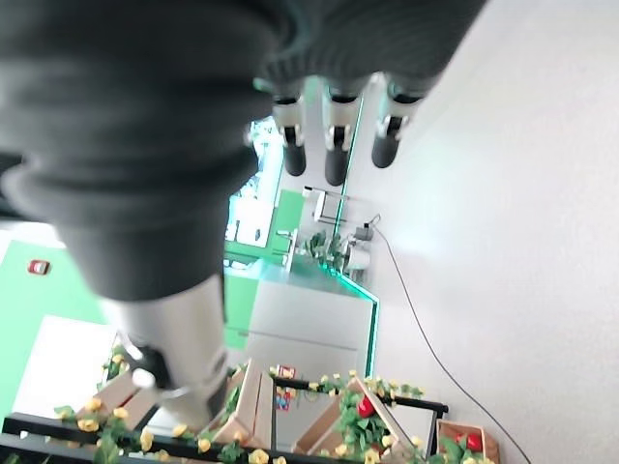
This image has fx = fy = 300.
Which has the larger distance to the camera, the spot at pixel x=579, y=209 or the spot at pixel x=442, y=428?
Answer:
the spot at pixel x=442, y=428
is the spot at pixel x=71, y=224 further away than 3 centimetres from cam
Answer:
yes
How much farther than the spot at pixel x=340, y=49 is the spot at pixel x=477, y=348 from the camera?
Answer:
about 114.4 centimetres
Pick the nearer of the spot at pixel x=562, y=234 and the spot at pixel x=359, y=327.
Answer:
the spot at pixel x=562, y=234
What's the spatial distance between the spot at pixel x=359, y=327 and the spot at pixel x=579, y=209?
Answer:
about 162.0 centimetres
